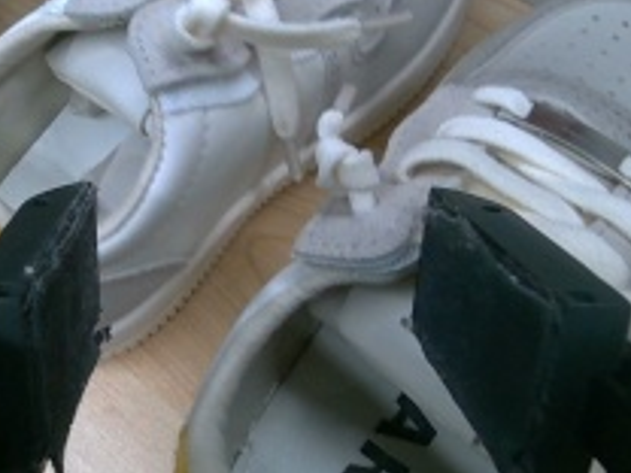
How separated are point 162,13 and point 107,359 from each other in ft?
0.311

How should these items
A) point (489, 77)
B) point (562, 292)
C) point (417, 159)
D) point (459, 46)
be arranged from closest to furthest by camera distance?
point (562, 292) < point (417, 159) < point (489, 77) < point (459, 46)

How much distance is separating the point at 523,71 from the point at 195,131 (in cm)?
6.9

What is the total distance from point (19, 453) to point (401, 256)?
0.201ft

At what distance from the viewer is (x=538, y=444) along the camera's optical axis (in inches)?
2.94

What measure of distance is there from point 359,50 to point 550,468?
97mm

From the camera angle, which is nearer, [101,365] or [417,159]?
[417,159]

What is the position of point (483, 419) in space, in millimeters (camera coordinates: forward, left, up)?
(82, -19, -21)

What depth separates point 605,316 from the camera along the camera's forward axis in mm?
70

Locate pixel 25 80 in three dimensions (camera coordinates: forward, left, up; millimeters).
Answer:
(147, 69, 37)

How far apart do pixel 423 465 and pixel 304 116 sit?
7.0cm

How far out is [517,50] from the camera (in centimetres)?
15.1

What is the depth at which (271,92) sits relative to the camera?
0.130 metres

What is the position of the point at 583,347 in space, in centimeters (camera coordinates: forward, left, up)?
(7.1, -2.6, -1.1)

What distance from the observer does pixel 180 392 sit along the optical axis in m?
0.166

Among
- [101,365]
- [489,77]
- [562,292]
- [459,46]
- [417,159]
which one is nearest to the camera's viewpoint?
[562,292]

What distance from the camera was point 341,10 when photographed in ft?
0.464

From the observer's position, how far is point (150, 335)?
168 mm

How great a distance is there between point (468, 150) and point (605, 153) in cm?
3.2

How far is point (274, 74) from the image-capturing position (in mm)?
128

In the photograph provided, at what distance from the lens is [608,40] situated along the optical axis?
0.500 ft

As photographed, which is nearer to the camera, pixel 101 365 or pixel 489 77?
pixel 489 77

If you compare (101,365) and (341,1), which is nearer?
(341,1)
